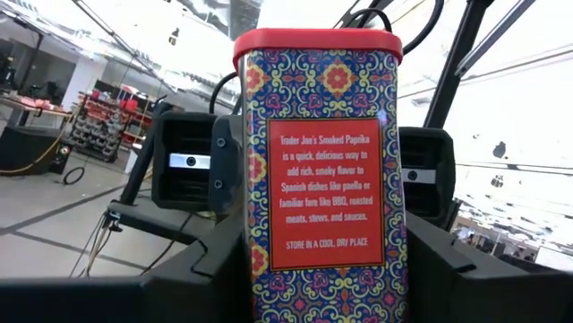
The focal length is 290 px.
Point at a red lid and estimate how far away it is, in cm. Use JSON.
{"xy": [345, 39], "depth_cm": 7.4}
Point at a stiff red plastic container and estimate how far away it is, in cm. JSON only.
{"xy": [325, 225], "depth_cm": 7.2}
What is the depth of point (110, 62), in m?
4.793
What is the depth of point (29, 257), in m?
2.249
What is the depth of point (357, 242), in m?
0.073
